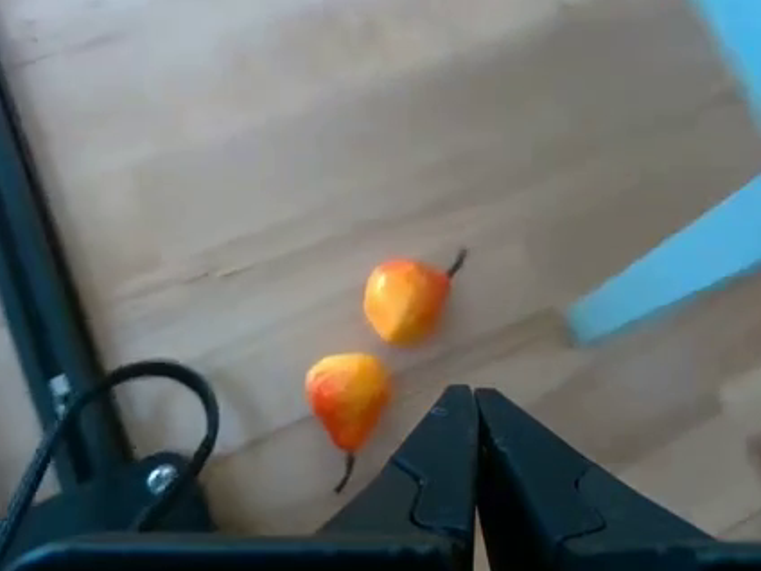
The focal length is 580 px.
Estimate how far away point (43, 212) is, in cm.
23.6
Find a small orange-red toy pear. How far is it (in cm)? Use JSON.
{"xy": [406, 286], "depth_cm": 21.5}
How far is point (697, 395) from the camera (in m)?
0.236
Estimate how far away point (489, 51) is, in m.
0.258
